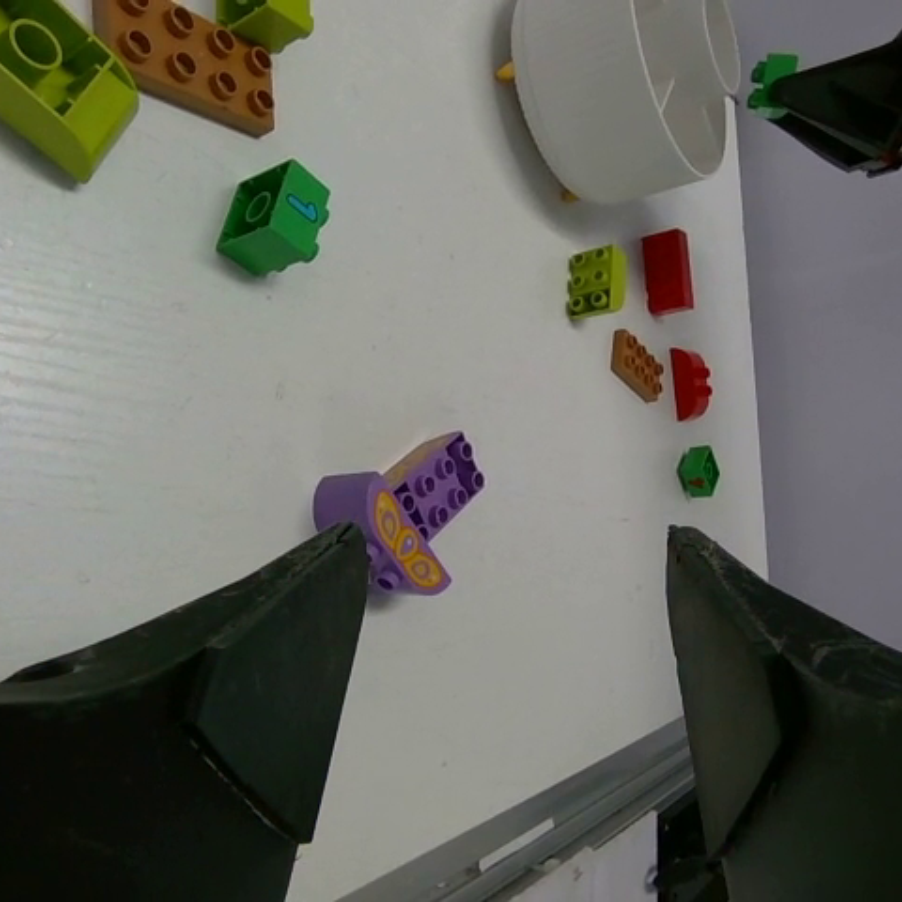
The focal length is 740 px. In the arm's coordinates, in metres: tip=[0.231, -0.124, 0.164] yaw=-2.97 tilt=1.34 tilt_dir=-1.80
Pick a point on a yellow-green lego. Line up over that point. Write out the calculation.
Yellow-green lego: at (31, 61)
Spot straight below the gripper: (101, 570)
Offset right in the image ~ -0.051 m
Offset up in the image ~ 0.137 m
Image right, in the arm's axes = (cos(yaw), sin(yaw)) = (cos(-2.97), sin(-2.97)) = (-0.985, -0.171)
Image up, in the arm's axes = (-sin(yaw), cos(yaw)) = (0.171, -0.985)
Move = offset right * image right + offset up * image up = -0.051 * (-0.985, -0.171) + 0.137 * (0.171, -0.985) = (0.074, -0.126) m
Goal = tip + move = (0.231, -0.124) + (0.074, -0.126) = (0.305, -0.250) m
Distance to move = sqrt(0.074**2 + (-0.126)**2) = 0.146 m
Lined up before moving (within 0.02 m)? 0.146 >= 0.02, so no
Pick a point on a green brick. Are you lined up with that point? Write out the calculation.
Green brick: at (277, 217)
Spot straight below the gripper: (101, 570)
Offset right in the image ~ 0.024 m
Offset up in the image ~ 0.124 m
Image right, in the arm's axes = (cos(yaw), sin(yaw)) = (cos(-2.97), sin(-2.97)) = (-0.985, -0.171)
Image up, in the arm's axes = (-sin(yaw), cos(yaw)) = (0.171, -0.985)
Move = offset right * image right + offset up * image up = 0.024 * (-0.985, -0.171) + 0.124 * (0.171, -0.985) = (-0.002, -0.126) m
Goal = tip + move = (0.231, -0.124) + (-0.002, -0.126) = (0.229, -0.250) m
Distance to move = sqrt((-0.002)**2 + (-0.126)**2) = 0.126 m
Lined up (within 0.02 m)? 0.126 >= 0.02, so no
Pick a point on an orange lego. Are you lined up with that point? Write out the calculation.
Orange lego: at (636, 365)
Spot straight below the gripper: (101, 570)
Offset right in the image ~ 0.356 m
Offset up in the image ~ 0.175 m
Image right, in the arm's axes = (cos(yaw), sin(yaw)) = (cos(-2.97), sin(-2.97)) = (-0.985, -0.171)
Image up, in the arm's axes = (-sin(yaw), cos(yaw)) = (0.171, -0.985)
Move = offset right * image right + offset up * image up = 0.356 * (-0.985, -0.171) + 0.175 * (0.171, -0.985) = (-0.321, -0.233) m
Goal = tip + move = (0.231, -0.124) + (-0.321, -0.233) = (-0.090, -0.357) m
Distance to move = sqrt((-0.321)**2 + (-0.233)**2) = 0.397 m
Lined up (within 0.02 m)? 0.397 >= 0.02, so no
